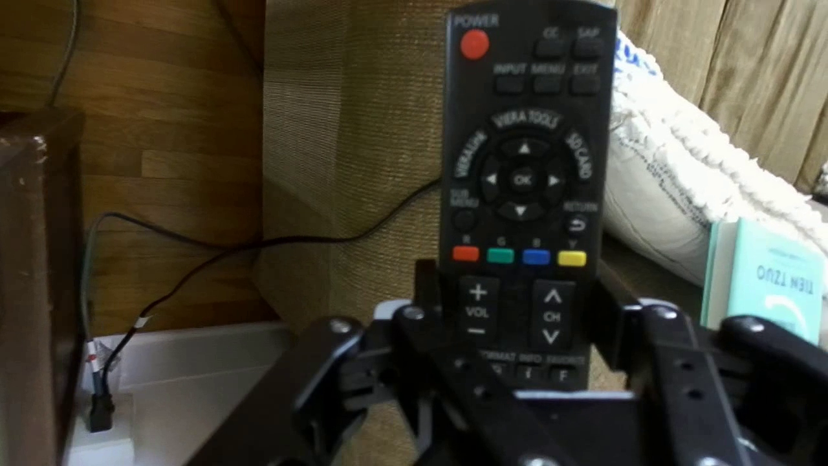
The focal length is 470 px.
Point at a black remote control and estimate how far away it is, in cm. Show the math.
Position in the image: (530, 47)
Edge pixels: (443, 189), (602, 196)
Apparent span = √((602 - 443)² + (196 - 189)²) = 159 px
Real span ≈ 4.8 cm
Distance = focal length · real span / apparent span = 470 · 4.8 / 159 = 14.2 cm
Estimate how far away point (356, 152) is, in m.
0.397
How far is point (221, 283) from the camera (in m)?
0.998
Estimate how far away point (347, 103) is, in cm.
40.1
